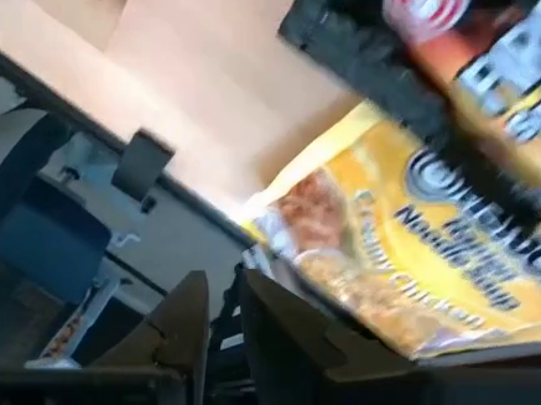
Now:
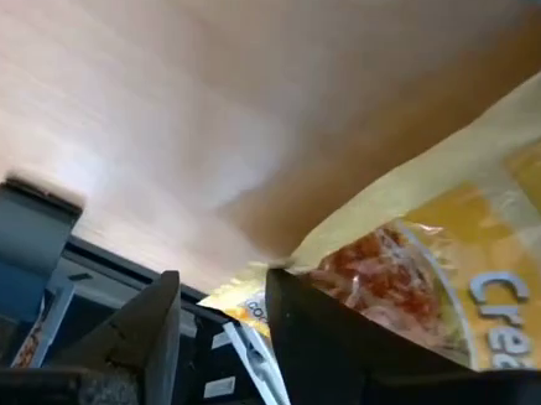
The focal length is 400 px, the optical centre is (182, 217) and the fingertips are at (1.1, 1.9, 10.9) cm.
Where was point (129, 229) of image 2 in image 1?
[196, 169]
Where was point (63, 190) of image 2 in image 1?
[167, 140]
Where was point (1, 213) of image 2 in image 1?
[130, 152]
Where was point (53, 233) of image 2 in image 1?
[155, 166]
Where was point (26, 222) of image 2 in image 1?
[143, 158]
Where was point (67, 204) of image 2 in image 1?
[168, 148]
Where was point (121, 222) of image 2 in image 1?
[193, 164]
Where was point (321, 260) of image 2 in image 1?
[289, 190]
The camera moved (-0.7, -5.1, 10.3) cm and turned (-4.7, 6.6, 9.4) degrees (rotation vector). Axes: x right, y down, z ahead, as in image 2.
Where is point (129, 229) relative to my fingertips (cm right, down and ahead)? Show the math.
In image 1: (196, 169)
Lens distortion: small
Corrected for the turn = (196, 169) rotated by (4.7, -6.6, -9.4) degrees = (139, 137)
Parallax in y = 137 − 229 = -92 px
Pixels from centre = 137 − 217 = -80 px
Depth = (focal length × move down − pixels from centre × move ahead) / parallax = (400 × (-5.1) − (-80) × 10.3) / (-92) = (-2040 − (-824)) / (-92) = -1216 / (-92) = 13.2 cm
Right of the camera = (x − centre x) × depth / focal length = (129 − 182) × 13.2 / 400 = -1.7 cm
Down from the camera = (y − centre y) × depth / focal length = (229 − 217) × 13.2 / 400 = 0.4 cm
From the fingertips = (right, down, depth) − fingertips = (-1.7, 0.4, 13.2) − (1.1, 1.9, 10.9) = (-2.8, -1.5, 2.3) cm
Would closing now pinch that exact spot? no
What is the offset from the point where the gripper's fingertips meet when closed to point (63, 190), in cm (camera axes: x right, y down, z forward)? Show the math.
In image 1: (167, 140)
Lens distortion: small
Corrected for the turn = (167, 140) rotated by (4.7, -6.6, -9.4) degrees = (104, 112)
Parallax in y = 112 − 190 = -78 px
Pixels from centre = 112 − 217 = -105 px
Depth = (focal length × move down − pixels from centre × move ahead) / parallax = (400 × (-5.1) − (-105) × 10.3) / (-78) = (-2040 − (-1081.5)) / (-78) = -958.5 / (-78) = 12.3 cm
Right of the camera = (x − centre x) × depth / focal length = (63 − 182) × 12.3 / 400 = -3.7 cm
Down from the camera = (y − centre y) × depth / focal length = (190 − 217) × 12.3 / 400 = -0.8 cm
From the fingertips = (right, down, depth) − fingertips = (-3.7, -0.8, 12.3) − (1.1, 1.9, 10.9) = (-4.8, -2.7, 1.4) cm
Would closing now pinch that exact spot? no
